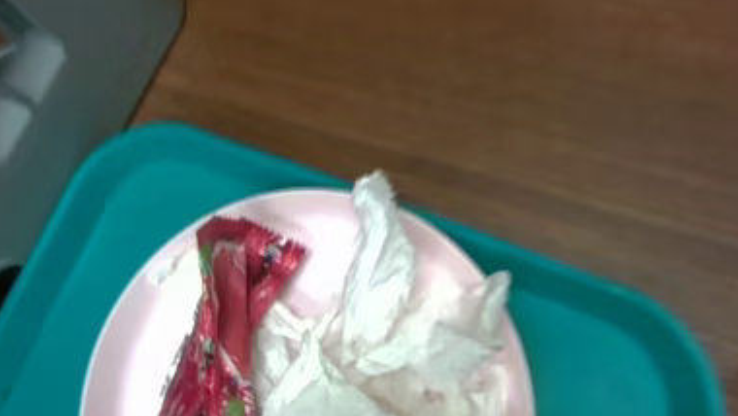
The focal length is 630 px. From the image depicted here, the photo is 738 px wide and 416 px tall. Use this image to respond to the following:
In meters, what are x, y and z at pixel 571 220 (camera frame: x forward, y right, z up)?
(0.277, 0.088, -0.006)

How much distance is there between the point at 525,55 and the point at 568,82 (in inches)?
0.96

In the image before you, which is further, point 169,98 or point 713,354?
point 169,98

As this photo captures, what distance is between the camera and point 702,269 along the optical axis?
261 mm

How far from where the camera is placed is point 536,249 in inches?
10.85

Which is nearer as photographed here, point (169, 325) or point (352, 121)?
point (169, 325)

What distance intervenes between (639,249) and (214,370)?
182 millimetres

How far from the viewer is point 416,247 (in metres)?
0.260

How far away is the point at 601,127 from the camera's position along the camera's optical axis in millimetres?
289

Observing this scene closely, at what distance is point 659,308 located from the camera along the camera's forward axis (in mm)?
243

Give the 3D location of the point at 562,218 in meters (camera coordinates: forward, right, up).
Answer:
(0.278, 0.084, -0.005)

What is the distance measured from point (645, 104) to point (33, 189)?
0.932 ft

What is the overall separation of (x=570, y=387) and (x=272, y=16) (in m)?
0.235

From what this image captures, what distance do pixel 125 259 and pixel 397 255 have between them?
14.5 cm

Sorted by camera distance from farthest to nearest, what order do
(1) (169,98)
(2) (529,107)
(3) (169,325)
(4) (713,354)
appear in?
(1) (169,98) > (2) (529,107) > (3) (169,325) > (4) (713,354)

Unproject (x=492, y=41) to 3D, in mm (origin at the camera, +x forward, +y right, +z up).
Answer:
(312, 59, 80)

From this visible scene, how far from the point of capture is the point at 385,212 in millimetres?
241

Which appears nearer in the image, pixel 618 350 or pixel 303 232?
pixel 618 350

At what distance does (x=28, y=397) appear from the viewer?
0.289 meters

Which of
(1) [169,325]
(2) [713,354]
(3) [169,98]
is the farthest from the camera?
(3) [169,98]

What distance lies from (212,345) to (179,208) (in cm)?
9.1

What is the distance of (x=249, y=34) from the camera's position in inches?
13.33

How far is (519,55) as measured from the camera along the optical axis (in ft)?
1.008
